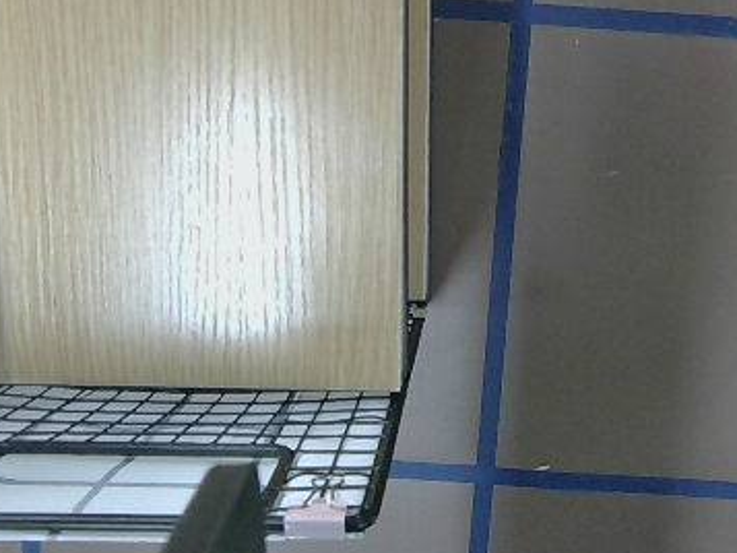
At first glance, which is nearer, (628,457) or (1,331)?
(1,331)

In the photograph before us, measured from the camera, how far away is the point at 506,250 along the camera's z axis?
47.9cm

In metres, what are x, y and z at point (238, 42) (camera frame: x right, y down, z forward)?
(-0.054, -0.098, 0.407)

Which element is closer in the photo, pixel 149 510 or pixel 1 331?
pixel 149 510

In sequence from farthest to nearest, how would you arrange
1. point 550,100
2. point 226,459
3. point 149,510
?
point 550,100 > point 226,459 > point 149,510

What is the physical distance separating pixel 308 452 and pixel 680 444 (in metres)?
0.212

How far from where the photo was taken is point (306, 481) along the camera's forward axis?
1.161 feet

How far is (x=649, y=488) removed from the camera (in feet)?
1.609

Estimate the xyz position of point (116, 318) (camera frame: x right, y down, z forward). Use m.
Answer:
(-0.108, 0.018, 0.430)

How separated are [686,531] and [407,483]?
0.487ft

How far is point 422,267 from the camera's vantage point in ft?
1.500

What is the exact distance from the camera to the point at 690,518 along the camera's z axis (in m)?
0.490

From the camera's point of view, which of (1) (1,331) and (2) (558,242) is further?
(2) (558,242)

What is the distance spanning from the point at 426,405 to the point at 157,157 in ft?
0.603

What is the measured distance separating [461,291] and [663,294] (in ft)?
0.338

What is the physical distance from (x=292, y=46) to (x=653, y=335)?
229mm

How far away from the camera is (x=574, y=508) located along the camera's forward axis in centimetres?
49.6

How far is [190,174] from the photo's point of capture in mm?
415

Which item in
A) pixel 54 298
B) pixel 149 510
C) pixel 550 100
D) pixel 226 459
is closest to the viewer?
pixel 149 510

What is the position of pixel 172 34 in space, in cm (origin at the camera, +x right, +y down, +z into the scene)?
(-8.1, -10.1, 40.7)

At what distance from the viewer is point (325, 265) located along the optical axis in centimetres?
42.4

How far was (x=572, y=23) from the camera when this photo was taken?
0.460 m

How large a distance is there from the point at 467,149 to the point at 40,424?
0.756ft
